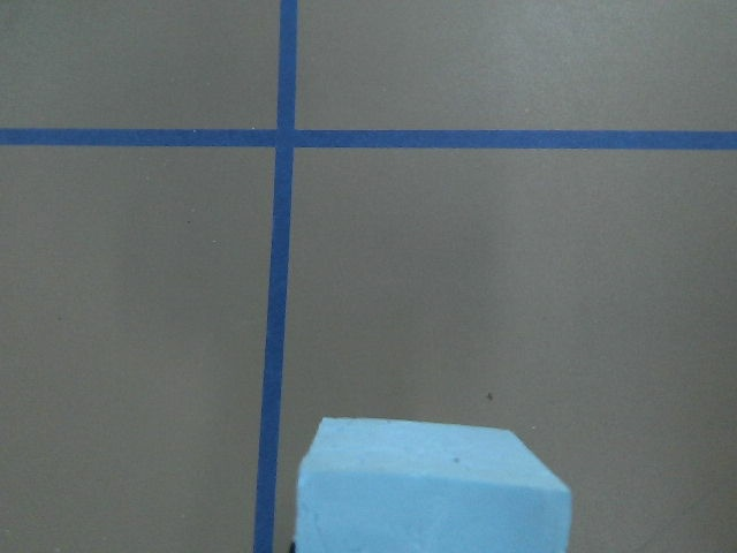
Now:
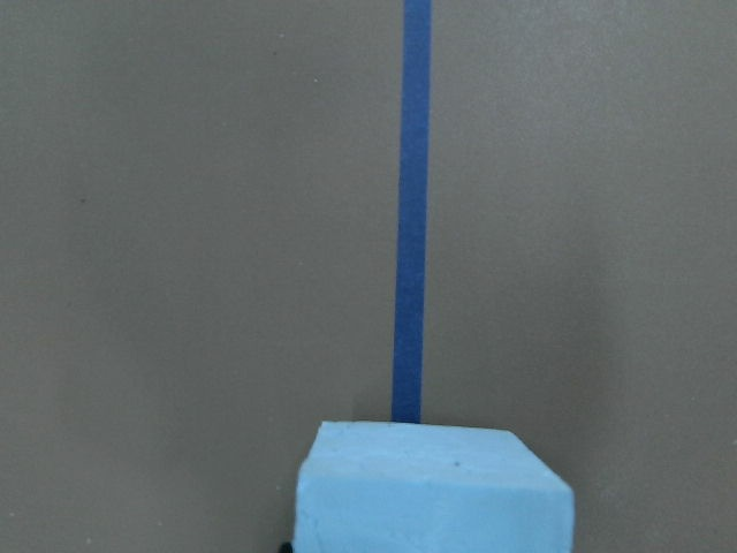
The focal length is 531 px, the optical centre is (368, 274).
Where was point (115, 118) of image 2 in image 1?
[94, 257]
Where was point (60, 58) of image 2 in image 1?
[57, 215]
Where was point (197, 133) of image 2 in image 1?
[148, 268]
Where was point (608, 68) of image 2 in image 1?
[421, 229]
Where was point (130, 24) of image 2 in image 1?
[105, 193]
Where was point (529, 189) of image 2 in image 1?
[367, 310]
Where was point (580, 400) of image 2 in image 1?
hidden
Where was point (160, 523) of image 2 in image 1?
[117, 537]
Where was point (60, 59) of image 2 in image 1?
[57, 216]
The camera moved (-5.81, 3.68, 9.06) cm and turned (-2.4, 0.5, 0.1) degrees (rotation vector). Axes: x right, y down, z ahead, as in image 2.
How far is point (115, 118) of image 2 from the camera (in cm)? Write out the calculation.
Match in image 1: (94, 257)
Lens distortion: small
Without the rotation = (94, 257) rotated by (2.4, -0.5, -0.1) degrees = (87, 235)
Parallax in y = 235 - 118 = 117 px
Pixels from centre = 235 - 274 = -39 px
Depth = (focal length * move down - pixels from centre * move ahead) / parallax = (531 * 3.68 - (-39) * 9.06) / 117 = (1954.08 - (-353.34)) / 117 = 2307.42 / 117 = 19.7 cm
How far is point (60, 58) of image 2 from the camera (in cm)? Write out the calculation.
Match in image 1: (57, 215)
Lens distortion: small
Without the rotation = (57, 215) rotated by (2.4, -0.5, -0.1) degrees = (49, 193)
Parallax in y = 193 - 58 = 135 px
Pixels from centre = 193 - 274 = -81 px
Depth = (focal length * move down - pixels from centre * move ahead) / parallax = (531 * 3.68 - (-81) * 9.06) / 135 = (1954.08 - (-733.86)) / 135 = 2687.94 / 135 = 19.9 cm
